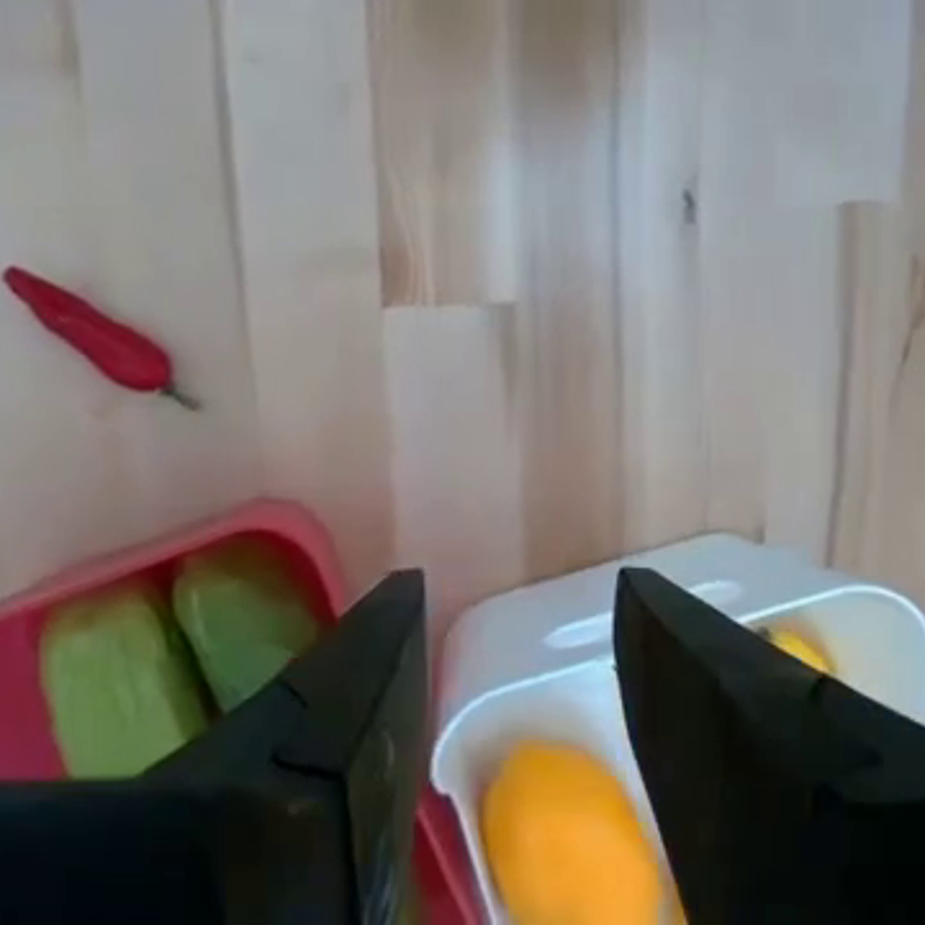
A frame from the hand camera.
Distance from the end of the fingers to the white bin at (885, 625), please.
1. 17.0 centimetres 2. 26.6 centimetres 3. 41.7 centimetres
1
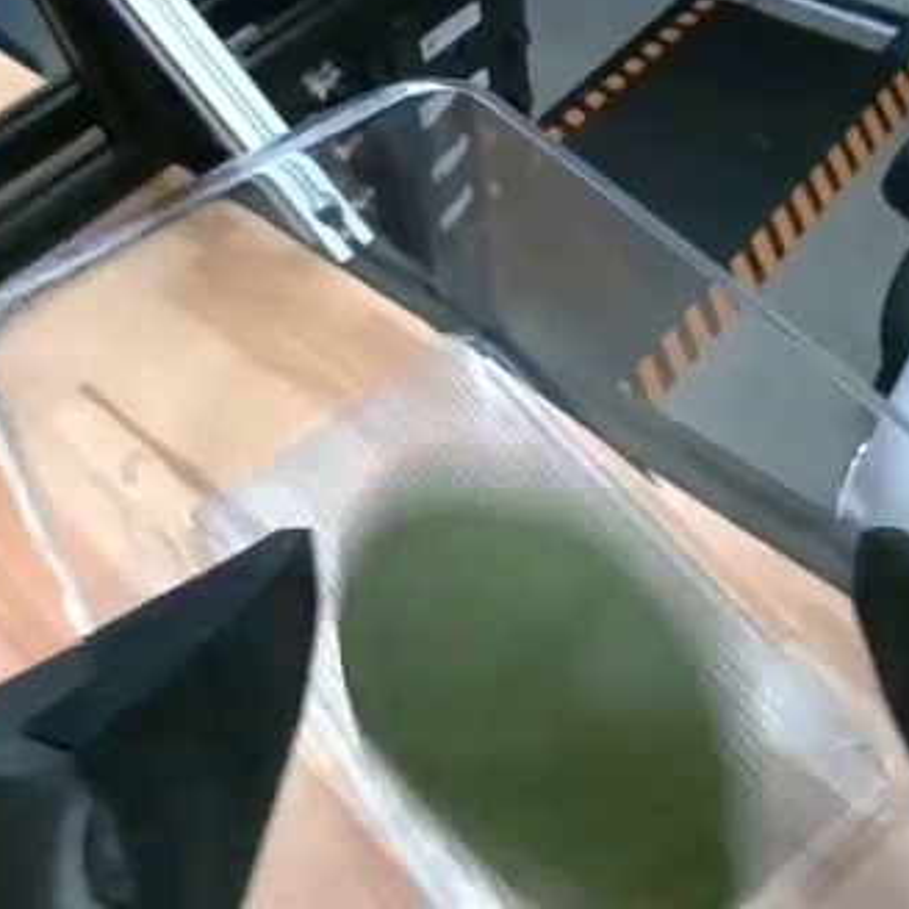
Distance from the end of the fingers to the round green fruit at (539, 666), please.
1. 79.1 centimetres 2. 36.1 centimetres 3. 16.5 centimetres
3
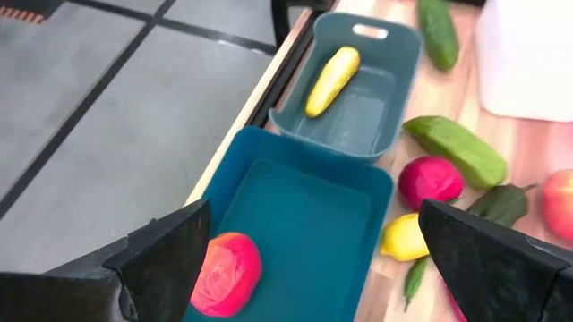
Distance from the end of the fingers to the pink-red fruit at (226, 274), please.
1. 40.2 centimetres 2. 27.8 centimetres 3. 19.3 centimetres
3
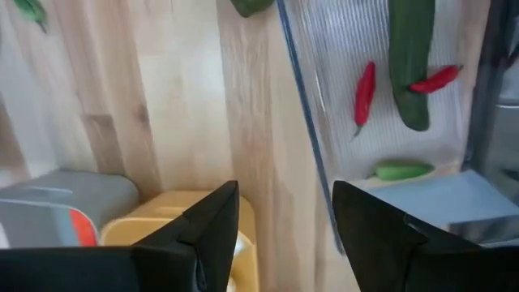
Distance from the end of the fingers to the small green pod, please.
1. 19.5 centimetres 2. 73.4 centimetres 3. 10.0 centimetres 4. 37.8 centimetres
1
